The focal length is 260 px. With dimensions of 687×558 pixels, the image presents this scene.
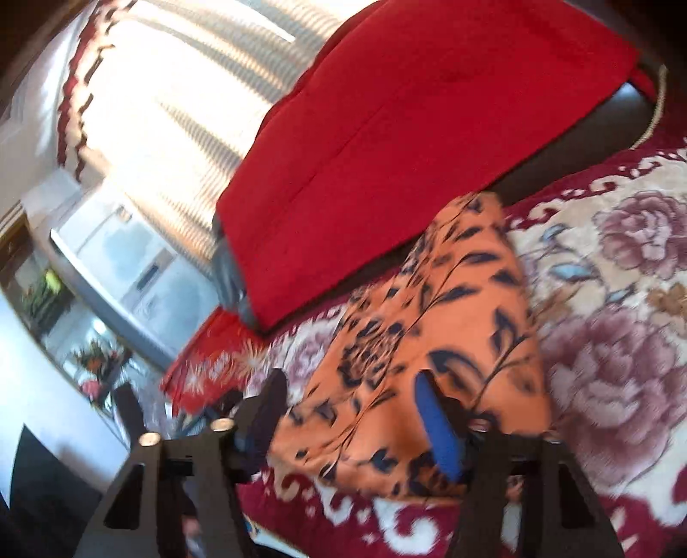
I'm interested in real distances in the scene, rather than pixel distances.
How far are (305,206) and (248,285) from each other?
1.282 ft

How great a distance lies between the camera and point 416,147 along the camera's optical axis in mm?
414

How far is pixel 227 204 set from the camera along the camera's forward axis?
2.789ft

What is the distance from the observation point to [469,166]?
36.4 cm

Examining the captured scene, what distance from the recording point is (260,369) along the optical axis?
2.291 ft

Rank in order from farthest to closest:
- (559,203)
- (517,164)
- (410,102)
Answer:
1. (410,102)
2. (517,164)
3. (559,203)

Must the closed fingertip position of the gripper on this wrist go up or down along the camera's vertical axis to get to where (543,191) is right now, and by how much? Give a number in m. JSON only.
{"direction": "up", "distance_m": 0.200}

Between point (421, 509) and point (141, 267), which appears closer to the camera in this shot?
point (421, 509)

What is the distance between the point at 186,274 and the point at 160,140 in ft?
2.414

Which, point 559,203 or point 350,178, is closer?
point 559,203

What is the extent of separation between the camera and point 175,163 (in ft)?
2.995

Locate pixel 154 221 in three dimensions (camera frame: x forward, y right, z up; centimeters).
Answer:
(115.6, -108.9, 45.7)

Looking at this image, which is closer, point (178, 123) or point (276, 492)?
point (276, 492)

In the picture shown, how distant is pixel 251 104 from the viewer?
0.714m

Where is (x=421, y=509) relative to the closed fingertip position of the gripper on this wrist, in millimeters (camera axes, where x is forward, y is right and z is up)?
(19, 56, -120)

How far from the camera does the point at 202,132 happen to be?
803 mm

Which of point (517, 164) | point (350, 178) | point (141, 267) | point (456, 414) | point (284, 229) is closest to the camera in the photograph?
point (456, 414)

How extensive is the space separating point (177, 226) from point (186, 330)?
0.569 m

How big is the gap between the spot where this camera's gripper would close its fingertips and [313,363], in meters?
0.374

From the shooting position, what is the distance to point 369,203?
1.688ft

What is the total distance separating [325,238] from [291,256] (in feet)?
0.445

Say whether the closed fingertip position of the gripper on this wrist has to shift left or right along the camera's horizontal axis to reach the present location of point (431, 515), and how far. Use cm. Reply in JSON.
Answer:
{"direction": "right", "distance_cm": 6.1}

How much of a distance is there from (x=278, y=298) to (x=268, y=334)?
15.0cm

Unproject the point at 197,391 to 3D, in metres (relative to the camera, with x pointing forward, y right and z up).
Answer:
(0.620, -0.416, -0.249)

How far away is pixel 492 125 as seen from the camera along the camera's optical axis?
0.310 metres

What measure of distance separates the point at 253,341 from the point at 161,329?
725 mm

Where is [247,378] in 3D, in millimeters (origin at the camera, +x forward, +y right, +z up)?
(727, -295, -230)
